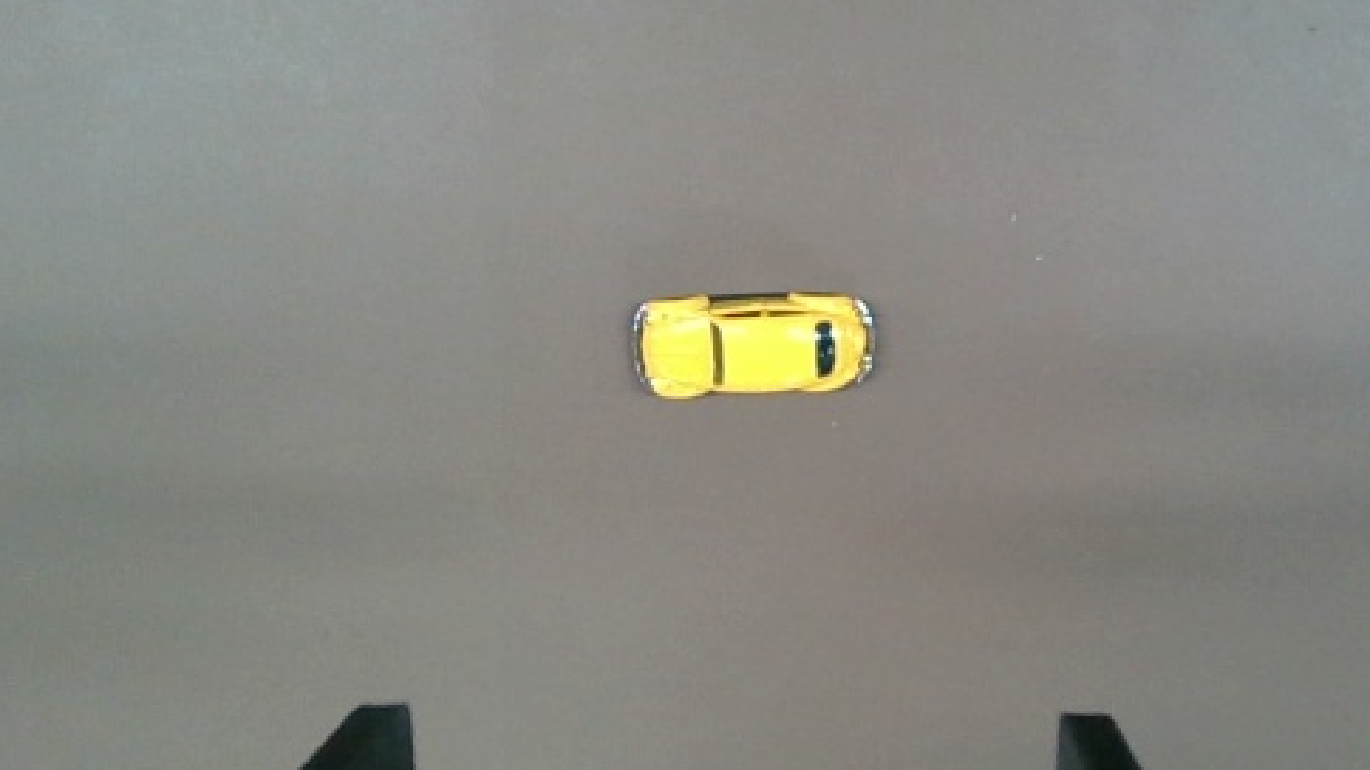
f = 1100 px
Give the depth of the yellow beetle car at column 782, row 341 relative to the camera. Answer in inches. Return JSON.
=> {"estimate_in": 19.6}
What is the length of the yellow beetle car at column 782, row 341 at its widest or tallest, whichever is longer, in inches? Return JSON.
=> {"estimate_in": 4.4}
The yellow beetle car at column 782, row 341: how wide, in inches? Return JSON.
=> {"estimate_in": 1.8}
